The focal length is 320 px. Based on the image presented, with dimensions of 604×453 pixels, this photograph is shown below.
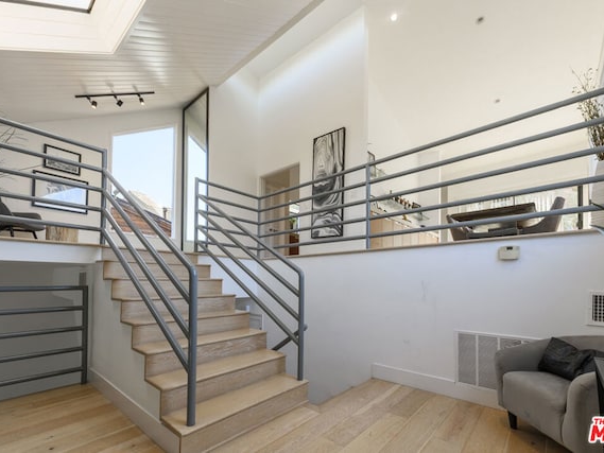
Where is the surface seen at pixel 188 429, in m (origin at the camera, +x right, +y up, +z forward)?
(-0.59, -1.05, 1.63)

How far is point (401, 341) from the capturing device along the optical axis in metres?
2.64

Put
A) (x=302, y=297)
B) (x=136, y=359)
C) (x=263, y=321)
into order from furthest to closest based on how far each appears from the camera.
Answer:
1. (x=263, y=321)
2. (x=302, y=297)
3. (x=136, y=359)

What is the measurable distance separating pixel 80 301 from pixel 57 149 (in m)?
3.19

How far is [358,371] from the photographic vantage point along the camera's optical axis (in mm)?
2921

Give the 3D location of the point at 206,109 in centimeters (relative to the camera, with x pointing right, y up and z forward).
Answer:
(-165, 201, 543)

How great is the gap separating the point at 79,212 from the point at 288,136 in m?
3.58

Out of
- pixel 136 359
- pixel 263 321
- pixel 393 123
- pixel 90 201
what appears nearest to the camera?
pixel 136 359

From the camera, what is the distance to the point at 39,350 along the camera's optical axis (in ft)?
9.61

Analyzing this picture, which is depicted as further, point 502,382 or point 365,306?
point 365,306

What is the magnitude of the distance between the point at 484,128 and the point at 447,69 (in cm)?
372

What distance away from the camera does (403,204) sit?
6.34 m

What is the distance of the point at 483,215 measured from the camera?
2.88 metres

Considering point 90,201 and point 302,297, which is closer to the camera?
point 302,297

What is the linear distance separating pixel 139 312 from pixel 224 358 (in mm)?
717

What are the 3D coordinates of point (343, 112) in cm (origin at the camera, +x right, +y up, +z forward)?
(63, 174, 482)

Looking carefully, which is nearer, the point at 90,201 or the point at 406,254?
the point at 406,254

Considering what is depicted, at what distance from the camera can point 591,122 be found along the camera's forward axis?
2.01 meters

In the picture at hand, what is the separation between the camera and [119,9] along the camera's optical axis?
11.5ft

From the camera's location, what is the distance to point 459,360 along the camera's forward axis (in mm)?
2330

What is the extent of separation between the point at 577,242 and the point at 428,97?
524 cm

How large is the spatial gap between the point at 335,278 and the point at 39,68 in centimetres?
419

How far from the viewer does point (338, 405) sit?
7.19 ft
